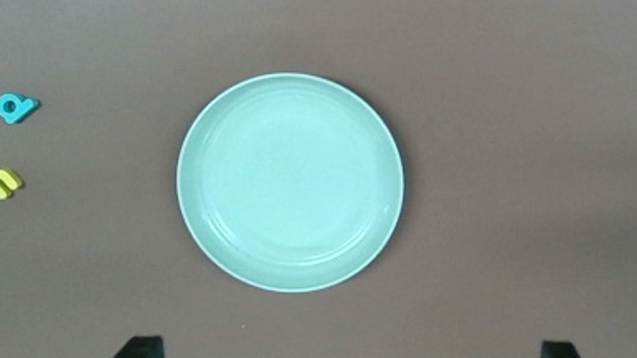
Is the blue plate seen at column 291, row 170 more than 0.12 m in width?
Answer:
yes
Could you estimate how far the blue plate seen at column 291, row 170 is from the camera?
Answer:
579 mm
